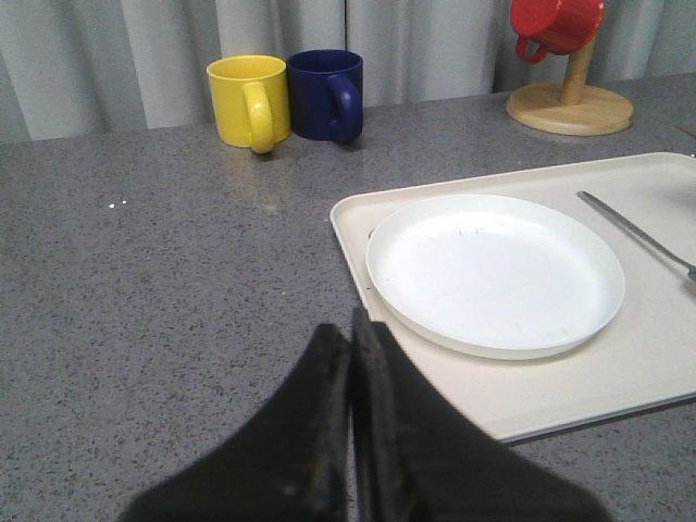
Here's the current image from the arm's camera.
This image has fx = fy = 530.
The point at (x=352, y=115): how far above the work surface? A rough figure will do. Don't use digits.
Four centimetres.

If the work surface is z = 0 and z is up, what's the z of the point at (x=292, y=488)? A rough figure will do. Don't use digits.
Twenty-one centimetres.

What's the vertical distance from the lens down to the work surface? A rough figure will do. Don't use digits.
Twenty-six centimetres.

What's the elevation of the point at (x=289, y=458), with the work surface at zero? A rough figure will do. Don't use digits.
Twenty centimetres.

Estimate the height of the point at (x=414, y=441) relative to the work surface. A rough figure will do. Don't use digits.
Twenty centimetres.

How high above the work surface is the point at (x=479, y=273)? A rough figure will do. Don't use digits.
Zero centimetres.

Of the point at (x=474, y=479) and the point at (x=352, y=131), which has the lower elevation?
The point at (x=352, y=131).

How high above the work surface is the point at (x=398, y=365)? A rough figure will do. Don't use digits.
Nineteen centimetres.

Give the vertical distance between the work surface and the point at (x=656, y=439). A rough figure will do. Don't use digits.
Zero centimetres.

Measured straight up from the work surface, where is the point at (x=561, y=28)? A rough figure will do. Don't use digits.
Twelve centimetres.

